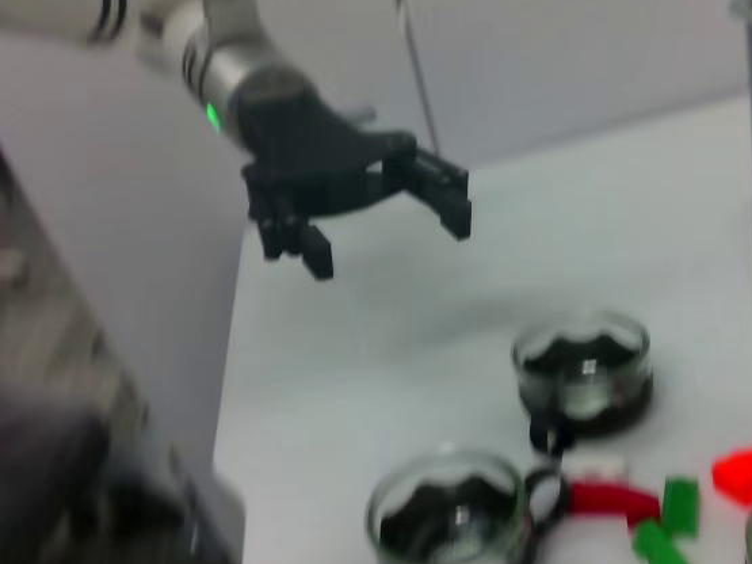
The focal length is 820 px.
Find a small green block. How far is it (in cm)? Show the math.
Position in the image: (682, 490)
Edge pixels: (663, 507), (698, 507)
Span in pixels = 698 - 663 = 35 px
Physical span ≈ 1.6 cm
Distance from the camera = focal length · physical span / span in pixels = 820 · 1.6 / 35 = 37.5 cm
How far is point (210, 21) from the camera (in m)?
0.461
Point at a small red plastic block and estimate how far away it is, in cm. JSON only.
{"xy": [748, 473], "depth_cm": 40.3}
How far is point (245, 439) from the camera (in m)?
0.547
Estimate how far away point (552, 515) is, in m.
0.412
